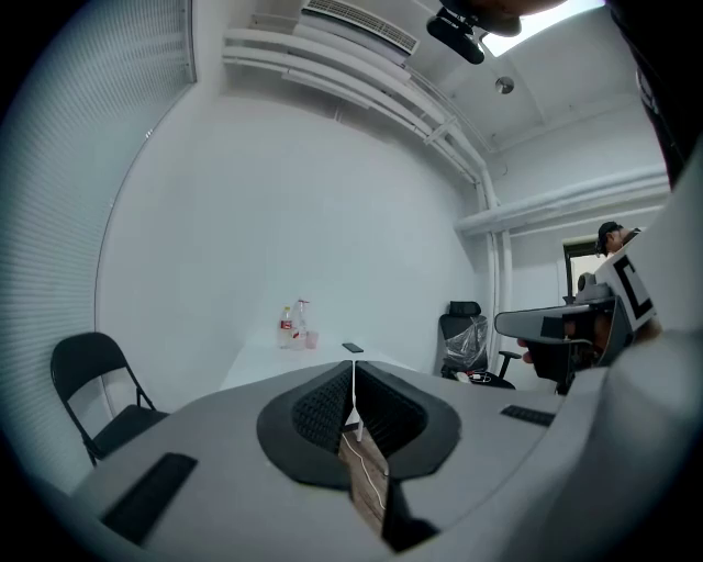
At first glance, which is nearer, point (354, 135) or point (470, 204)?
point (354, 135)

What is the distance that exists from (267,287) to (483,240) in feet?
8.364

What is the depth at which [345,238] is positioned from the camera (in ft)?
3.754

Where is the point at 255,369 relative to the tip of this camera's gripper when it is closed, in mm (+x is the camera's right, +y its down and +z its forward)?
(-402, 312, 460)

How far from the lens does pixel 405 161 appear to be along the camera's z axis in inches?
60.64

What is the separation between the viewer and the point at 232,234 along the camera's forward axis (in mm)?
813

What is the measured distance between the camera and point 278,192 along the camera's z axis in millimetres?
947

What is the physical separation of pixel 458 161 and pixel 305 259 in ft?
7.115

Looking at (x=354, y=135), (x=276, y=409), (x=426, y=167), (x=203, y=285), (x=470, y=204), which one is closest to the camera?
(x=276, y=409)

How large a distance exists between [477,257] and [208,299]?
2883 millimetres

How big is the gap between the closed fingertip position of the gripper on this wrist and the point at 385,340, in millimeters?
1247

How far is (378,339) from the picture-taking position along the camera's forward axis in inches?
48.24

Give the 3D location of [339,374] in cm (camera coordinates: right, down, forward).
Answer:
(-0.7, 5.7, 9.2)

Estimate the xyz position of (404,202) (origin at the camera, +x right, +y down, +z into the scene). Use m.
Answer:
(0.498, -0.738, 1.456)

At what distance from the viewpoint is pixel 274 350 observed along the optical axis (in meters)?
0.826

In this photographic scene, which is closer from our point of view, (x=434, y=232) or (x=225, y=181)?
(x=225, y=181)

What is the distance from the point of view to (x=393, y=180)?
1419mm

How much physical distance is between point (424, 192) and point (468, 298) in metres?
1.429

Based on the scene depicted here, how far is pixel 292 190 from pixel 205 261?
0.692 meters

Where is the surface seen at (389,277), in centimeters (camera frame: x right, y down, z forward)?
(29.6, -2.1, 130.4)

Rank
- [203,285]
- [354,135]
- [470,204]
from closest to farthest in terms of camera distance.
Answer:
[203,285] → [354,135] → [470,204]

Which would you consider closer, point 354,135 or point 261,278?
point 261,278

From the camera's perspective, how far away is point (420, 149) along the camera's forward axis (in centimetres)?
171.2

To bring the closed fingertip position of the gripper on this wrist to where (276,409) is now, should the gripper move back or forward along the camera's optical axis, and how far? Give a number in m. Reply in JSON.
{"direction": "back", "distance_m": 0.056}

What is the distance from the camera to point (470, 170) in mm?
1666

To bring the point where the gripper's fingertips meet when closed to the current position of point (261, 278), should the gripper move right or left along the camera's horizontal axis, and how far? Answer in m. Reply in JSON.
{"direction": "left", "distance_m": 0.527}

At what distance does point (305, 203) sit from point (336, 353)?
0.972 meters
